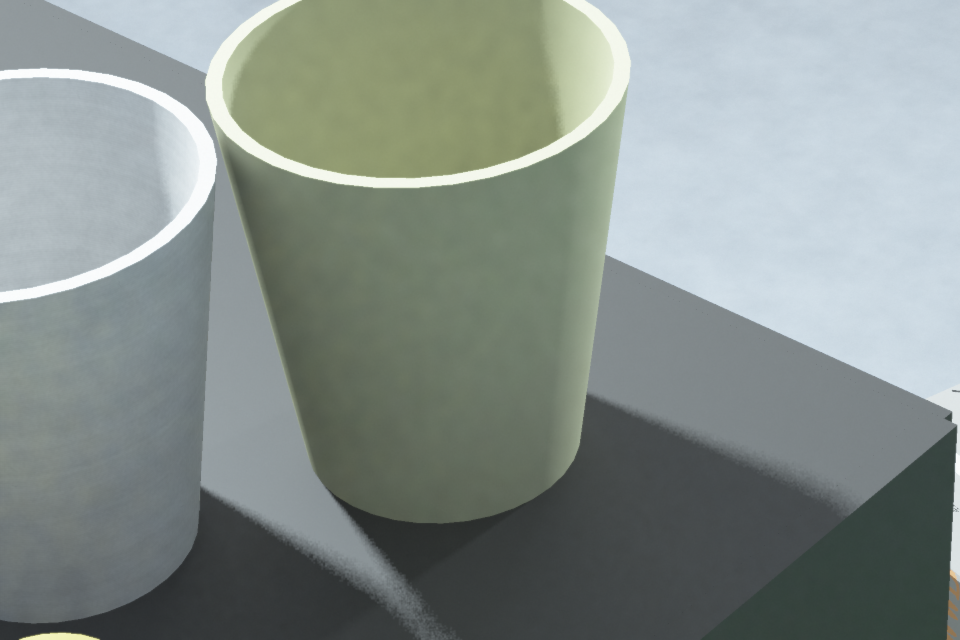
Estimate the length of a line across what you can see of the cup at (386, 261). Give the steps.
Physical span ≈ 6.5 cm
Opposite edges: (252, 261), (603, 261)
Span in pixels = 603 − 252 = 351 px
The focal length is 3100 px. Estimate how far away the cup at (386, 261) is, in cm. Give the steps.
Distance = focal length × physical span ÷ span in pixels = 3100 × 6.5 ÷ 351 = 57.4 cm
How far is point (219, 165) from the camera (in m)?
0.706
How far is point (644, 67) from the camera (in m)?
2.530
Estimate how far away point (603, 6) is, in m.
2.614
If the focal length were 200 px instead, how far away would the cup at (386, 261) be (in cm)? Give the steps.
Distance = focal length × physical span ÷ span in pixels = 200 × 6.5 ÷ 351 = 3.7 cm
